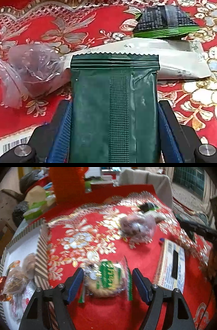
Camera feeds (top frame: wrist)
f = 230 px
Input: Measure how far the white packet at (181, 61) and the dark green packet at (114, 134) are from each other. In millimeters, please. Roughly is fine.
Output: 116
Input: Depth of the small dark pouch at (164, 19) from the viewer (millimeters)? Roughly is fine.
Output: 214
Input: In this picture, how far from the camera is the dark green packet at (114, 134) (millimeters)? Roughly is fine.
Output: 101
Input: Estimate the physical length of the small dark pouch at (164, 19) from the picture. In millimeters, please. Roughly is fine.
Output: 57
